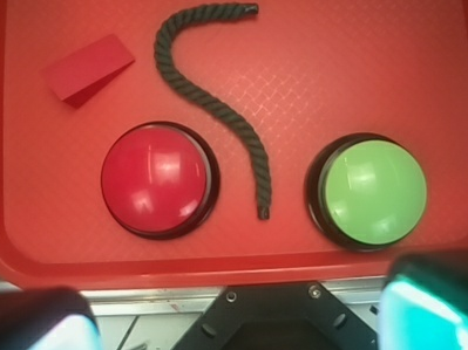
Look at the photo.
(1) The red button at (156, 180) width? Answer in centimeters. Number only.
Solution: 8.3
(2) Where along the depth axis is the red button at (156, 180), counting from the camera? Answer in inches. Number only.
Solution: 10.4
